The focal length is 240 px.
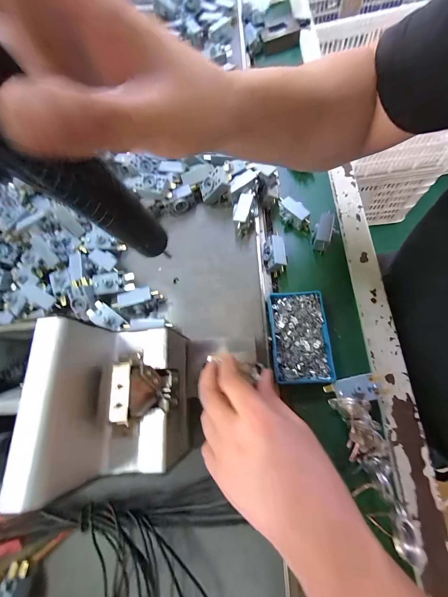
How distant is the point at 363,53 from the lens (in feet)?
0.70

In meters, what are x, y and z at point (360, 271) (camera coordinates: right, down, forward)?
(0.191, -0.038, 0.335)

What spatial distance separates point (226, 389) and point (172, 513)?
0.495 feet

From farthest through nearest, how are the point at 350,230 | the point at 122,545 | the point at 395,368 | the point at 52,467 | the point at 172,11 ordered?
1. the point at 172,11
2. the point at 350,230
3. the point at 395,368
4. the point at 122,545
5. the point at 52,467

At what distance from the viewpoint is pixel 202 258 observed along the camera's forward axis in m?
0.35

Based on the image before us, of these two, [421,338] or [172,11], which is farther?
[172,11]

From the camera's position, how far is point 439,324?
389mm

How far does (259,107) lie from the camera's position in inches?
5.93

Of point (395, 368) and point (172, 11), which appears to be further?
point (172, 11)

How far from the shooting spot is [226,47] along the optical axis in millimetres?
455

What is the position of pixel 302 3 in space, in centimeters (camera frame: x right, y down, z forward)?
(19.7, -74.2, 60.9)

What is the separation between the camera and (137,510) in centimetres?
24.0

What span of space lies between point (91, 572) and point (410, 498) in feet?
1.12

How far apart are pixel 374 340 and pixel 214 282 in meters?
0.22

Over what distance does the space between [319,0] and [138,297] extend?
1.33m

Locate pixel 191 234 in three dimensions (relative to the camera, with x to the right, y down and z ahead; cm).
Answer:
(-4.8, -9.6, 35.8)

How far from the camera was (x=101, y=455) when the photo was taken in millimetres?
205

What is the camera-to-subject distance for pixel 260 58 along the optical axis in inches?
20.97

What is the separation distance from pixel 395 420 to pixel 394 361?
6.7 cm

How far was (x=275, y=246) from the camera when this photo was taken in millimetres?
346

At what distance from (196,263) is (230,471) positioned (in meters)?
0.25

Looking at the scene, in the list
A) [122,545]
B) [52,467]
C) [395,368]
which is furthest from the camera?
[395,368]

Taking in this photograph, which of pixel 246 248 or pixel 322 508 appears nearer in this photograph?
pixel 322 508
